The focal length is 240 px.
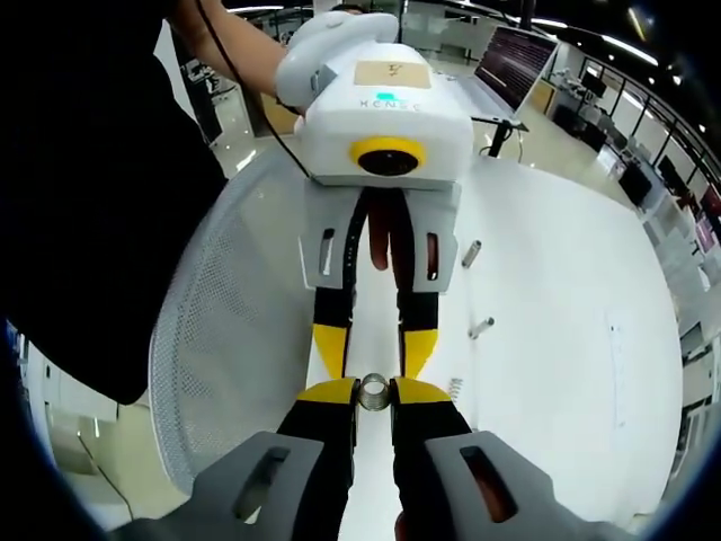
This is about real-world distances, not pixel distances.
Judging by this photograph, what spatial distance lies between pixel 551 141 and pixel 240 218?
12.959 ft

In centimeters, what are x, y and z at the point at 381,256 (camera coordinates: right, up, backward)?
(0.8, 1.3, -16.2)

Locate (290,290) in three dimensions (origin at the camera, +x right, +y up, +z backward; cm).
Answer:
(-11.6, -2.1, -33.4)

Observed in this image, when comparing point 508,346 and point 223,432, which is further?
point 508,346

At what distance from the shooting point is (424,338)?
13.8 centimetres

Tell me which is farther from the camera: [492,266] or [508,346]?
[492,266]

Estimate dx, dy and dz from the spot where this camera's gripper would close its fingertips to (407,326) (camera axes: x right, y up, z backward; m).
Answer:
(0.018, 0.032, -0.011)

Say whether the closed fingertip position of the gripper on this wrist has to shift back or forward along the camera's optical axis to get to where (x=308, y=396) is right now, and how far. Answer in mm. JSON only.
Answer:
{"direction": "back", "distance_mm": 39}

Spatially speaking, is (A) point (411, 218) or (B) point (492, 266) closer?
(A) point (411, 218)

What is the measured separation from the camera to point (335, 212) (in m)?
0.128

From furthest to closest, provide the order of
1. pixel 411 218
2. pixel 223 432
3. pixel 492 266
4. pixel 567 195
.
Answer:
pixel 567 195, pixel 492 266, pixel 223 432, pixel 411 218

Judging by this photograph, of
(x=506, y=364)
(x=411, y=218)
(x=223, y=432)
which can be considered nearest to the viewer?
(x=411, y=218)

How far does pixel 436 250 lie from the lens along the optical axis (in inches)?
5.20

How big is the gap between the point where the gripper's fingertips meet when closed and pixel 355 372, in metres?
0.175

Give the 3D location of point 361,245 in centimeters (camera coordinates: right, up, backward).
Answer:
(-1.3, 5.0, -38.5)

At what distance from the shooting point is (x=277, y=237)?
0.315 m

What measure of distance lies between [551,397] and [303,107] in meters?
0.436

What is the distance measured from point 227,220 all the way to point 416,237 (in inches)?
8.95

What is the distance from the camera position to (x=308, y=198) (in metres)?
0.127

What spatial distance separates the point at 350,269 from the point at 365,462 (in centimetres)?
25.1

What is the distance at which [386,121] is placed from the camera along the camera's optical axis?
0.205ft

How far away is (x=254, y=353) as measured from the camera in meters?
0.281

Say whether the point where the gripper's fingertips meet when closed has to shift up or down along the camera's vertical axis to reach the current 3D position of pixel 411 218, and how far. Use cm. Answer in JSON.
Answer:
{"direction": "up", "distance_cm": 9.4}

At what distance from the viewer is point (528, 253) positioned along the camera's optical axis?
378 mm

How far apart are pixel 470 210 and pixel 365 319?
29.6cm

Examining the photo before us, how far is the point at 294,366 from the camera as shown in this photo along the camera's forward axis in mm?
323
